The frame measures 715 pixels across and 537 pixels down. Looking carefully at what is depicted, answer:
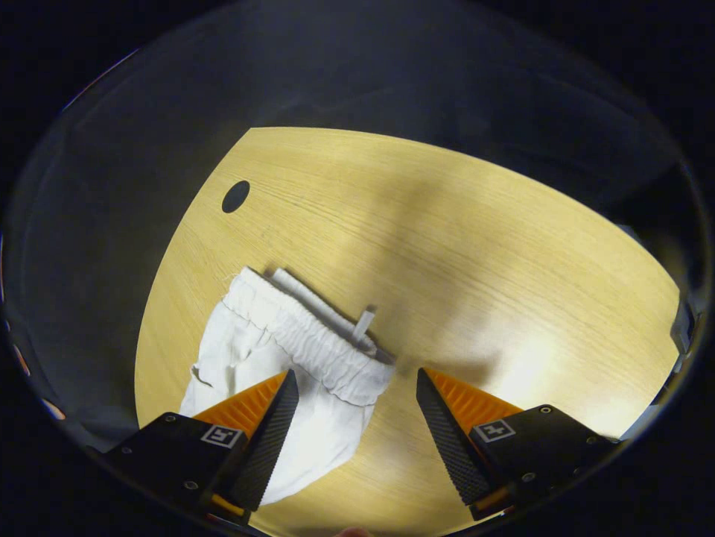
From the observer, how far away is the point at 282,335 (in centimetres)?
17.3

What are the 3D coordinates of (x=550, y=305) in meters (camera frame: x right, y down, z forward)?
(0.141, 0.029, 0.130)

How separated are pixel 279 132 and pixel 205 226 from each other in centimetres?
20.8

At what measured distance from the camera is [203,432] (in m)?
0.057

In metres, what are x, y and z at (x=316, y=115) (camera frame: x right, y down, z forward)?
(-0.078, -0.351, 0.383)

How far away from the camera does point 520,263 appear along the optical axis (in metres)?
0.147

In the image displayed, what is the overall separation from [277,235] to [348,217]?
0.081m

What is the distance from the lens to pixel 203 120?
0.261 metres

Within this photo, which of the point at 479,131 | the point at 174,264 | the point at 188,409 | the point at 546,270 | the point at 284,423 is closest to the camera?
the point at 284,423

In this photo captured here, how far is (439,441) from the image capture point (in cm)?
8.2

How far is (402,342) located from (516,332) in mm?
85

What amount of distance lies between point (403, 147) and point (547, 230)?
0.167 meters

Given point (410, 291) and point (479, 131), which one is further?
point (479, 131)

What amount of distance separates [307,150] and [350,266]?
0.196 meters

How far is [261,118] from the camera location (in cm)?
34.5

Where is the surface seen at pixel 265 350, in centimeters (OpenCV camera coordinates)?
(-7.4, 7.5, 17.3)

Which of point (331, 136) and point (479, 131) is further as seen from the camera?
point (479, 131)

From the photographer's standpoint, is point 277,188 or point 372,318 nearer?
point 372,318

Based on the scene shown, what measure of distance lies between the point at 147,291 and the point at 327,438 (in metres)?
0.455

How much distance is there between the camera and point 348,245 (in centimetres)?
20.4

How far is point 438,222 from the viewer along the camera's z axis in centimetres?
18.1

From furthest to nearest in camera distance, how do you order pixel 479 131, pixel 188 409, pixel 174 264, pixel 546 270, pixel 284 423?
pixel 479 131, pixel 174 264, pixel 188 409, pixel 546 270, pixel 284 423

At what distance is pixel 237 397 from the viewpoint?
9.8cm
